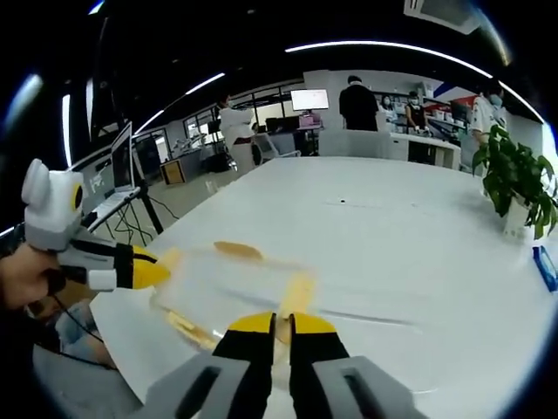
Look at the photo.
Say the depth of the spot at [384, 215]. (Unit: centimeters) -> approximately 39 centimeters
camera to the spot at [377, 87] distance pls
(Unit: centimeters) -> approximately 279 centimeters
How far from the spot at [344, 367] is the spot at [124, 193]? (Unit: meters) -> approximately 0.76 meters
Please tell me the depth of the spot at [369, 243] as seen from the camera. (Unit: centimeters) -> approximately 32 centimeters
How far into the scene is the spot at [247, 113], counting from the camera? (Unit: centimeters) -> approximately 164 centimeters
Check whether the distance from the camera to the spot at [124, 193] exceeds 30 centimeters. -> yes
